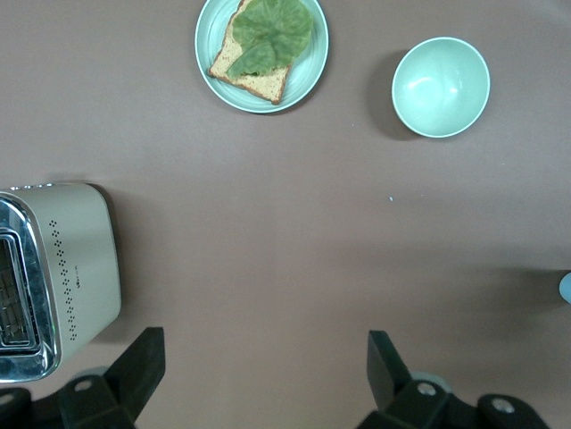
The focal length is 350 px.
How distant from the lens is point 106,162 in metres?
0.57

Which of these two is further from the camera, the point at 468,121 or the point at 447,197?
the point at 447,197

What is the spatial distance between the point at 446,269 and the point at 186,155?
47.2cm

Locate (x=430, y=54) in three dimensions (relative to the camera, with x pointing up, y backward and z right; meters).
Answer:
(0.234, -0.490, 0.203)

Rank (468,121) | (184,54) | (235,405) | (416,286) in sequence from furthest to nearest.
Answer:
(235,405)
(416,286)
(184,54)
(468,121)

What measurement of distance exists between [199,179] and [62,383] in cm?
48.0

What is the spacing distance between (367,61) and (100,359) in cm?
69.9

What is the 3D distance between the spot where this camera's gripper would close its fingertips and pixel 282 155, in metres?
0.43

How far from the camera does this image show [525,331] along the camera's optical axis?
0.59m

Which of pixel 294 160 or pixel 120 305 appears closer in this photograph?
pixel 294 160

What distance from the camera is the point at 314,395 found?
0.63 meters

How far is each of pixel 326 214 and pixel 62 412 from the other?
49.8 cm

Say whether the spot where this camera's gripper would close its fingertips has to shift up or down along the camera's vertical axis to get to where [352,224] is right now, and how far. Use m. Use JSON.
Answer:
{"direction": "up", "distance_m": 0.052}

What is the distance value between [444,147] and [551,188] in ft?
0.60

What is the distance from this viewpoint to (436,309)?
0.59 m

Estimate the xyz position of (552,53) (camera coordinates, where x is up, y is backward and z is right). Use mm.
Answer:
(246, -512, 394)

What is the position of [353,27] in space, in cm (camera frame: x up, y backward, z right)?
(28.9, -52.0, 9.9)

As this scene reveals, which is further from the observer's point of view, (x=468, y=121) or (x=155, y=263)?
(x=155, y=263)

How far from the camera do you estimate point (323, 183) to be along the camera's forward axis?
56.4 cm

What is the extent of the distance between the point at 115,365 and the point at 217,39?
1.693 ft

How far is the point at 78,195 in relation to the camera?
1.706ft

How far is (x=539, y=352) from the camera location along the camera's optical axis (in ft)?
1.95

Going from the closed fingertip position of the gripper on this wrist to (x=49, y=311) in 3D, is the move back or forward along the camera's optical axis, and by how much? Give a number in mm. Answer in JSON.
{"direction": "forward", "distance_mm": 273}

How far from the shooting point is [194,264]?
1.965 ft

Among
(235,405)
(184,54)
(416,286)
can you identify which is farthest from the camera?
(235,405)

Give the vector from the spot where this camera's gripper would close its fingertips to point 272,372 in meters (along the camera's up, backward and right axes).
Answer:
(-0.217, -0.463, -0.018)

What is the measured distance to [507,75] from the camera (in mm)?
521
